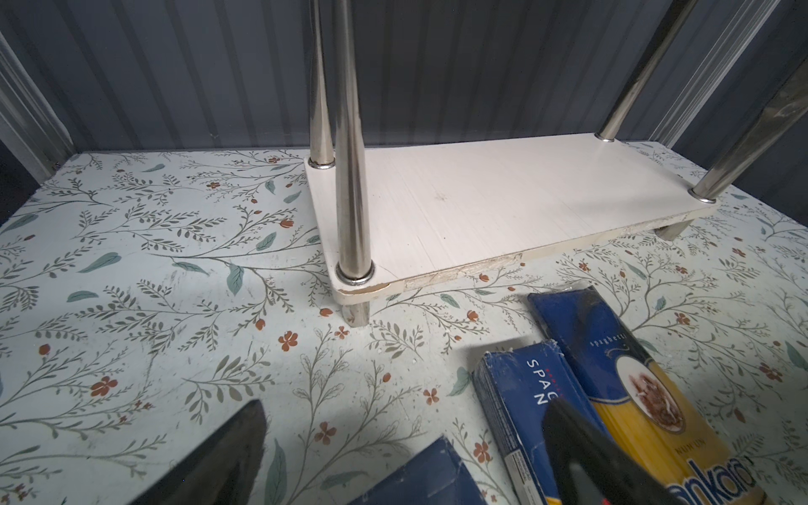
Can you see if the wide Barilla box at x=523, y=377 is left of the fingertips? nope
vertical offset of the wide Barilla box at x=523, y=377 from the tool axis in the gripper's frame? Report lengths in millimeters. Down by 82mm.
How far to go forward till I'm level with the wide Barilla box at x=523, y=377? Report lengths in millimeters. Roughly 85mm.
